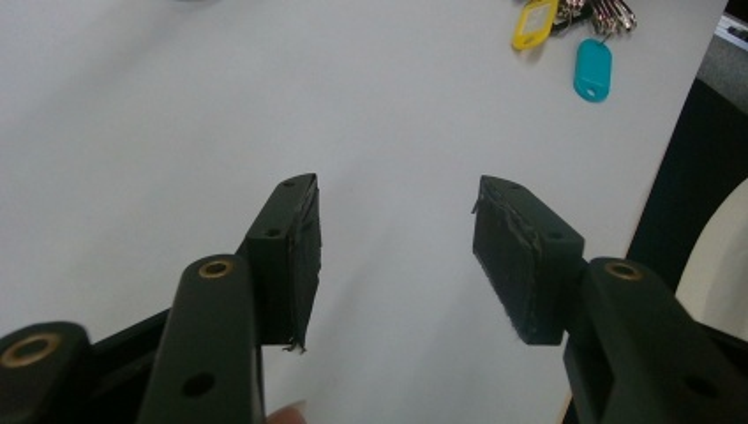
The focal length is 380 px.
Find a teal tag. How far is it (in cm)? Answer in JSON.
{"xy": [593, 53], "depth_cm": 23.5}
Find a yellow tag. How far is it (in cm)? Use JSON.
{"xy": [538, 27], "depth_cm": 22.7}
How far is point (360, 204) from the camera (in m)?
0.184
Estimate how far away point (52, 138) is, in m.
0.174
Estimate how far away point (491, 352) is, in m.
0.168
